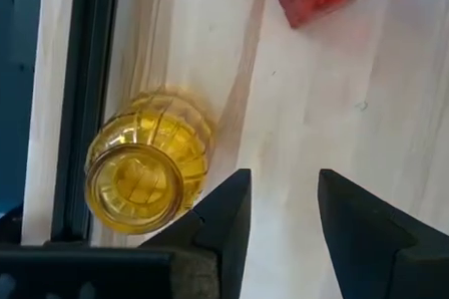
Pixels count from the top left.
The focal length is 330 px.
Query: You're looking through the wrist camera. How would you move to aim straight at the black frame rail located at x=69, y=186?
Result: 13.8 cm left; 5.6 cm down
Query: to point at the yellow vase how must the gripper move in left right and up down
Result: 5.2 cm left; 0.6 cm up
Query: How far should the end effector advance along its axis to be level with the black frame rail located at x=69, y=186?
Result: 9.3 cm
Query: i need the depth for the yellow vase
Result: 12.5 cm
